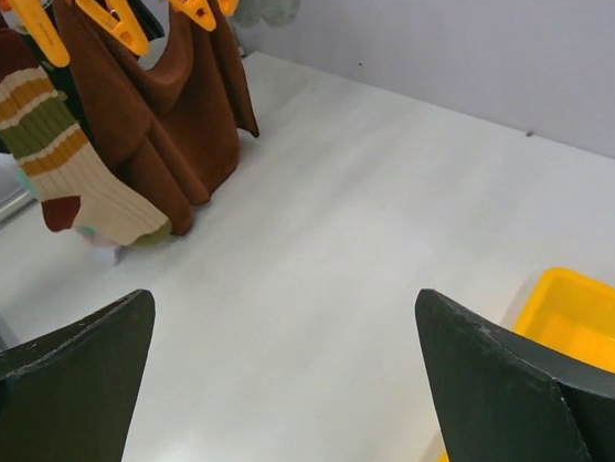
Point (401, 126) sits 0.72 m from the camera.
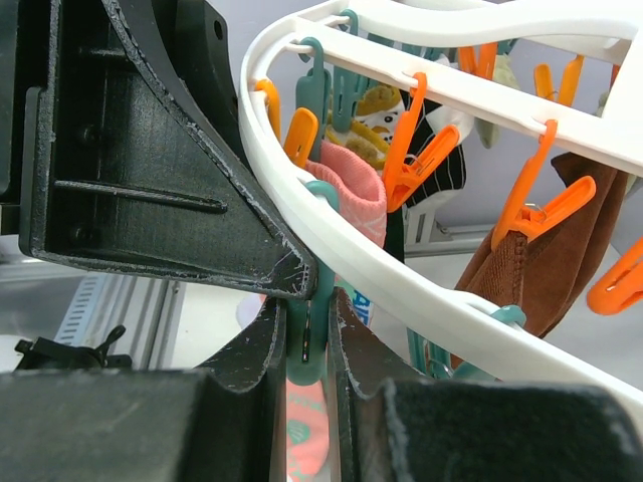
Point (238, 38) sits 0.46 m from the camera.
